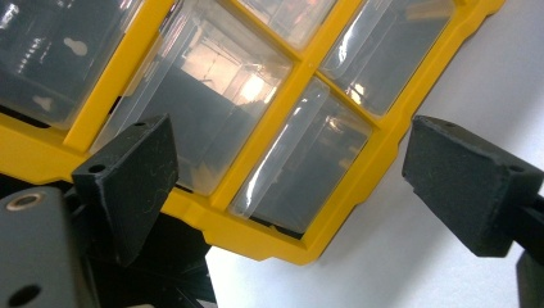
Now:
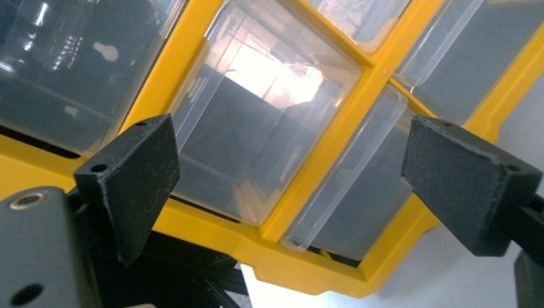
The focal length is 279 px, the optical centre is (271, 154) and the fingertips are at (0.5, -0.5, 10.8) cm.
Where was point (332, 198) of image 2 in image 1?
[271, 172]
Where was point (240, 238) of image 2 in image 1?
[191, 203]
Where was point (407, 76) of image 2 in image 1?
[330, 69]
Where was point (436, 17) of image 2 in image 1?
[351, 23]
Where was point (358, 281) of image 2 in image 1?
[299, 249]
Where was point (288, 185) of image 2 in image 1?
[232, 161]
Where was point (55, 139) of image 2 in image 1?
[27, 112]
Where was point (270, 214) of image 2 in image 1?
[218, 186]
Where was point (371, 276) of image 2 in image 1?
[310, 245]
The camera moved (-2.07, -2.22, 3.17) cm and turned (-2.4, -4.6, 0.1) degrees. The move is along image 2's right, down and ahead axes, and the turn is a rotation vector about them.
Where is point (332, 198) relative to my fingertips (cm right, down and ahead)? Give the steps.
Same point in image 1: (271, 172)
Lens distortion: small
Without the rotation = (271, 172) rotated by (2.4, 4.6, -0.1) degrees = (293, 160)
Shift in x = 293 - 332 = -39 px
Pixels from centre = 293 - 271 = 22 px
Depth = (focal length * move right - pixels from centre * move ahead) / shift = (279 * (-2.07) - 22 * 3.17) / (-39) = (-577.53 - 69.74) / (-39) = -647.27 / (-39) = 16.6 cm
Right of the camera = (x - centre x) * depth / focal length = (332 - 271) * 16.6 / 279 = 3.6 cm
Down from the camera = (y - centre y) * depth / focal length = (198 - 154) * 16.6 / 279 = 2.6 cm
Offset = (right, down, depth) - fingertips = (3.6, 2.6, 16.6) - (0.5, -0.5, 10.8) = (3.1, 3.1, 5.8) cm
Between the fingers? no
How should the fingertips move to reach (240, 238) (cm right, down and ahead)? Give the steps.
Same point in image 1: (191, 203)
Lens distortion: small
Without the rotation = (191, 203) rotated by (2.4, 4.6, -0.1) degrees = (215, 190)
Shift in y = 190 - 238 = -48 px
Pixels from centre = 190 - 154 = 36 px
Depth = (focal length * move down - pixels from centre * move ahead) / shift = (279 * (-2.22) - 36 * 3.17) / (-48) = (-619.38 - 114.12) / (-48) = -733.5 / (-48) = 15.3 cm
Right of the camera = (x - centre x) * depth / focal length = (240 - 271) * 15.3 / 279 = -1.7 cm
Down from the camera = (y - centre y) * depth / focal length = (238 - 154) * 15.3 / 279 = 4.6 cm
Offset = (right, down, depth) - fingertips = (-1.7, 4.6, 15.3) - (0.5, -0.5, 10.8) = (-2.2, 5.1, 4.5) cm
Between the fingers? no
